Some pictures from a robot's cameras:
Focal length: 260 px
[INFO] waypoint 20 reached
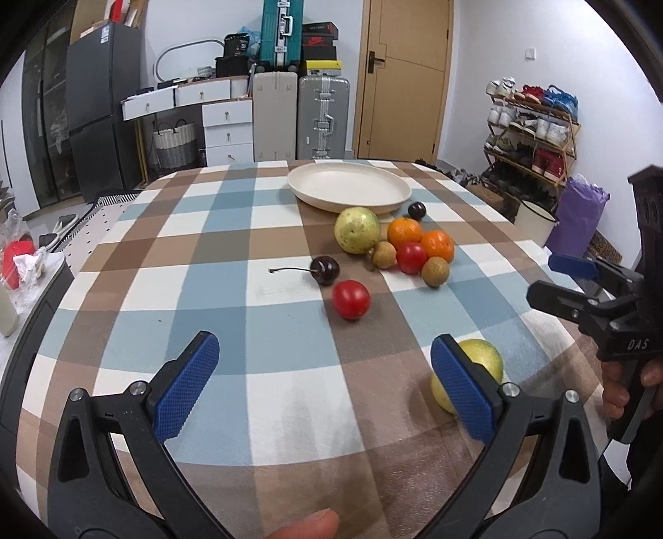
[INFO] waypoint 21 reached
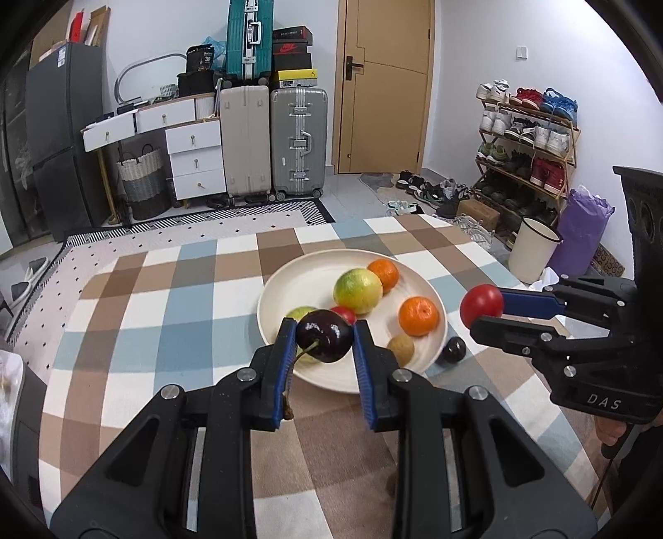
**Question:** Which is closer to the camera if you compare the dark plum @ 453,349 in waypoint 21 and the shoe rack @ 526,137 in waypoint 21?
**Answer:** Of the two, the dark plum @ 453,349 in waypoint 21 and the shoe rack @ 526,137 in waypoint 21, the one nearest the camera is the dark plum.

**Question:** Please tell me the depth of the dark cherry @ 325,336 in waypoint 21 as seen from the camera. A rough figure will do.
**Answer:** The dark cherry @ 325,336 in waypoint 21 is at a depth of 112mm.

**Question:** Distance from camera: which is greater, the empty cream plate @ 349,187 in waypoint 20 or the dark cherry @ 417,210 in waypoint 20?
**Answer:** For the empty cream plate @ 349,187 in waypoint 20 versus the dark cherry @ 417,210 in waypoint 20, the deeper object is the empty cream plate.

